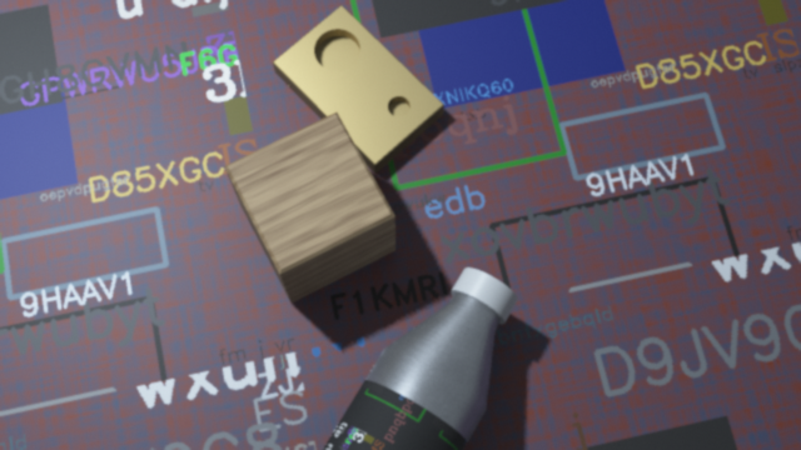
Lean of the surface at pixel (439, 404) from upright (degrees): 70
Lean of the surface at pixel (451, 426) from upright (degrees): 48
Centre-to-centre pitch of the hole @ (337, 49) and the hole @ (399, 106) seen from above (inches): 1.8
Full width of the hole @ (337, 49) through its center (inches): 1.0
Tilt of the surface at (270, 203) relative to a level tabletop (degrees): 0
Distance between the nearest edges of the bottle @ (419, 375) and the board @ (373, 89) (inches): 3.0
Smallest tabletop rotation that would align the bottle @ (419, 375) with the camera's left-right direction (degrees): 59
